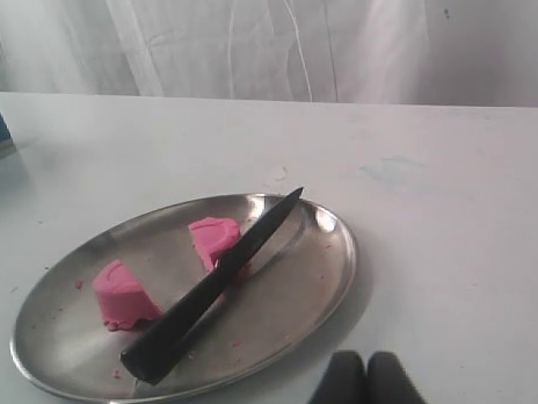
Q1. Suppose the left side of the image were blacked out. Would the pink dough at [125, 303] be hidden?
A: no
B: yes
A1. B

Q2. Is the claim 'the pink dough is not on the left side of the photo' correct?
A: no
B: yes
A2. A

